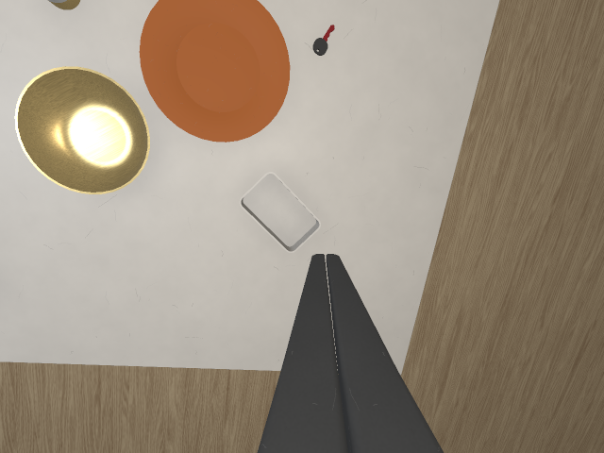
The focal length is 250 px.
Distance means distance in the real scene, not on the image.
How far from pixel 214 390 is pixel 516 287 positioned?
1582mm

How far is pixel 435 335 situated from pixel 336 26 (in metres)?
1.395

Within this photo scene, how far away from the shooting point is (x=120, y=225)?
1.324 feet

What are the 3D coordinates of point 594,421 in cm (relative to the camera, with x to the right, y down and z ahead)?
(183.5, 122.4, 157.8)

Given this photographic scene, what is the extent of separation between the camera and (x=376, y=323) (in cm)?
50.4

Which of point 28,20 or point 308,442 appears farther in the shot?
point 28,20

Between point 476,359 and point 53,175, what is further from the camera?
point 476,359

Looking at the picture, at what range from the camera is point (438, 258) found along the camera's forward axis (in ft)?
3.903

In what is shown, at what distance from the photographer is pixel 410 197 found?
1.498ft

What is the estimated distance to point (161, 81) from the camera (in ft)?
1.179

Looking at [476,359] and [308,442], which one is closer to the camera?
[308,442]

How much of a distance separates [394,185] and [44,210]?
566 mm

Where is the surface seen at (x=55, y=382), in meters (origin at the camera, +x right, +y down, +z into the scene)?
(-1.061, 0.672, 1.080)

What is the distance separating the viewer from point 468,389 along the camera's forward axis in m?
1.388

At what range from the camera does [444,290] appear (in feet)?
4.040

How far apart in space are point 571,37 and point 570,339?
1513 millimetres

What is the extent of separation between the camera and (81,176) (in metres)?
0.369
